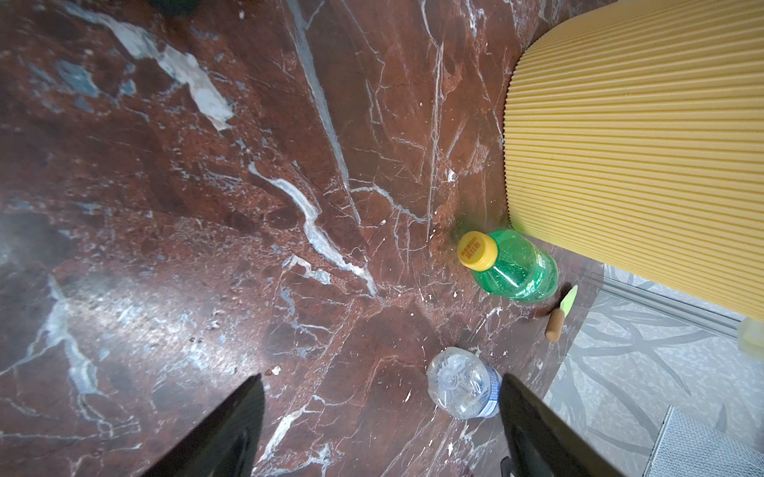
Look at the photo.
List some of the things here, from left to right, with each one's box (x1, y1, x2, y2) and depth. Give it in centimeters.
clear plastic bottle: [427, 347, 500, 419]; 26.1 cm
green plastic bottle: [457, 229, 558, 302]; 23.9 cm
knife with wooden handle: [545, 285, 578, 342]; 47.0 cm

